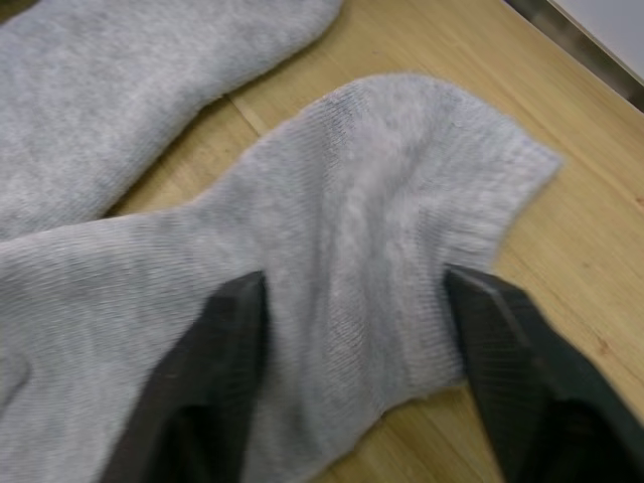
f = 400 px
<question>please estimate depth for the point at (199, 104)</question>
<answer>12.4 centimetres</answer>
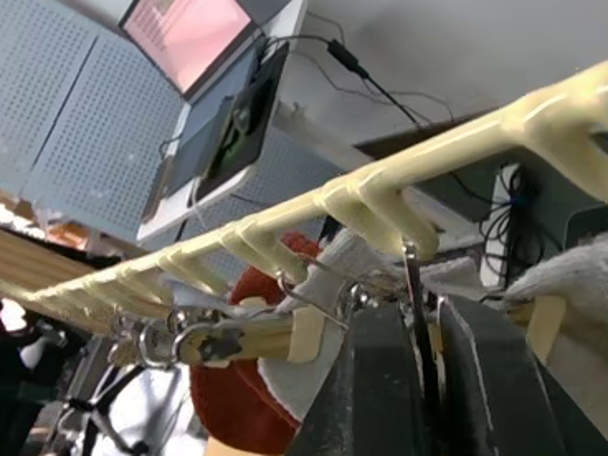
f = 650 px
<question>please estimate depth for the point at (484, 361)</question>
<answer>7.5 centimetres</answer>
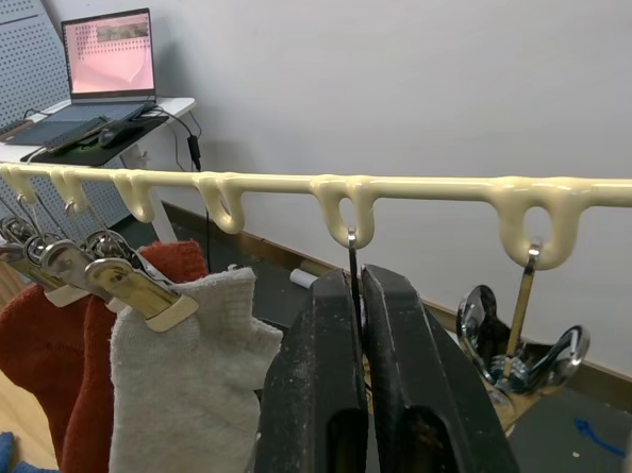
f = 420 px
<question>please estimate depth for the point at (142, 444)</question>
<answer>17.2 centimetres</answer>
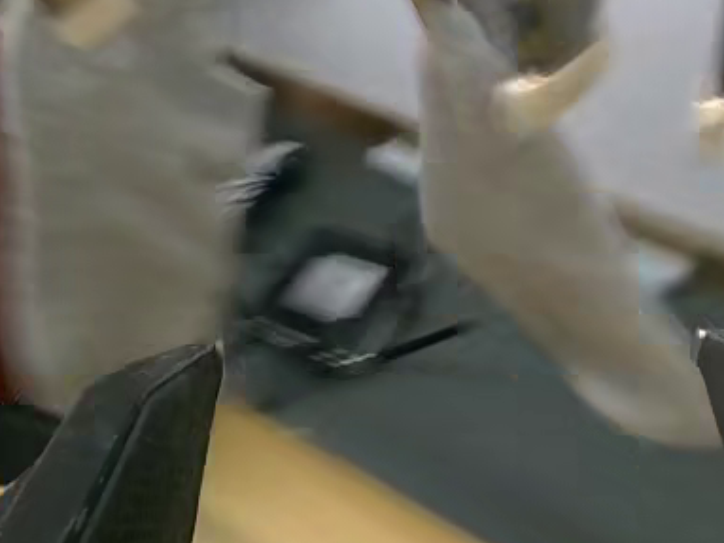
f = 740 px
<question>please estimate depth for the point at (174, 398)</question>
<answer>8.6 centimetres</answer>
